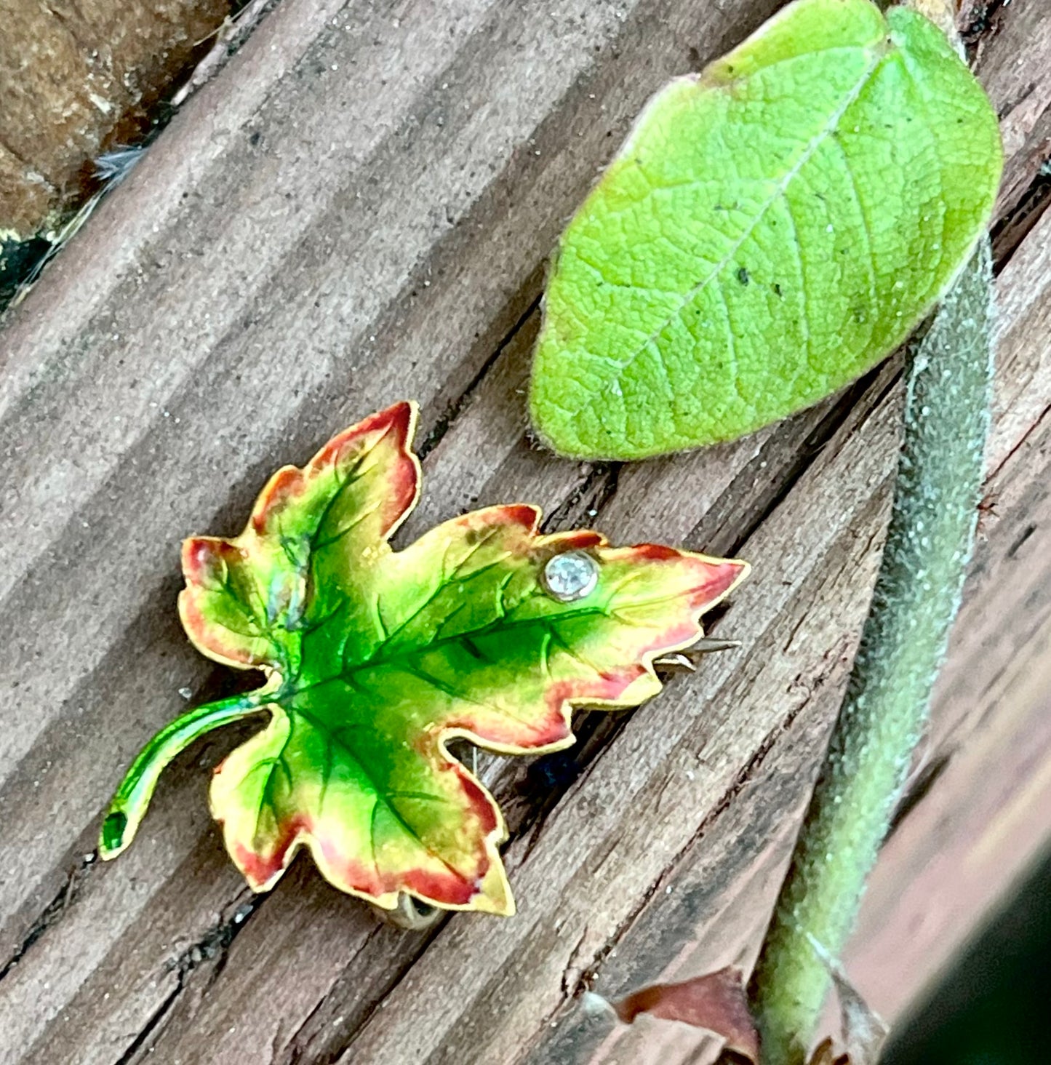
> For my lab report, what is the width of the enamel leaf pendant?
2.8 cm
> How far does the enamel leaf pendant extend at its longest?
4.0 cm
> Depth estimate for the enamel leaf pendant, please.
9.6 cm
